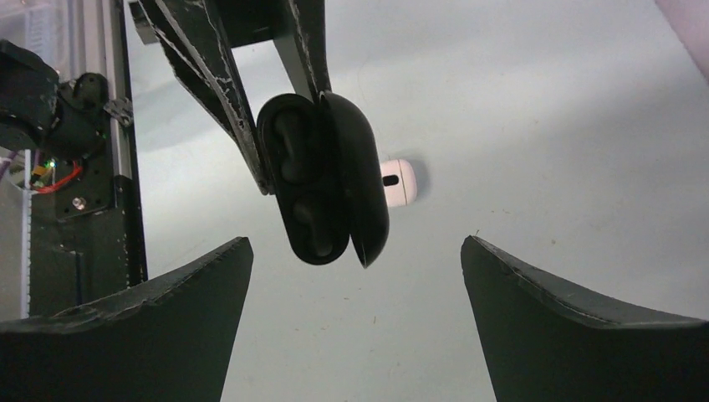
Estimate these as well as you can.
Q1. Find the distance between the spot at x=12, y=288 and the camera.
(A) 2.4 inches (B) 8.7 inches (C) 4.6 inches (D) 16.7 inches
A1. D

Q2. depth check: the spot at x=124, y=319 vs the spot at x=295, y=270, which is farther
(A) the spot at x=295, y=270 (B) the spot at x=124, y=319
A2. A

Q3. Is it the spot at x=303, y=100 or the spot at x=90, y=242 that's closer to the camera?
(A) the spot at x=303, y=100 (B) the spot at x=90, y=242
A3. A

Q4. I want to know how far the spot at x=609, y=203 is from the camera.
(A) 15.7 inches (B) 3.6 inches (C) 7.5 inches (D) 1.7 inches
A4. A

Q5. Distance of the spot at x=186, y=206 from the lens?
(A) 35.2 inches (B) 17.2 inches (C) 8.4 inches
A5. B

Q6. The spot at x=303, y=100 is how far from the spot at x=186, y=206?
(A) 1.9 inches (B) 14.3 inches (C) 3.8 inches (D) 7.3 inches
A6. B

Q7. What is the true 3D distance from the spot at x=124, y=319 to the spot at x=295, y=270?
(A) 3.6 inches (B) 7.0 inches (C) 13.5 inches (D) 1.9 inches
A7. C

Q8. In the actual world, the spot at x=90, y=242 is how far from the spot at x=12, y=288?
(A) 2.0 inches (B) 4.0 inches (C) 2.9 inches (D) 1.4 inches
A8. B

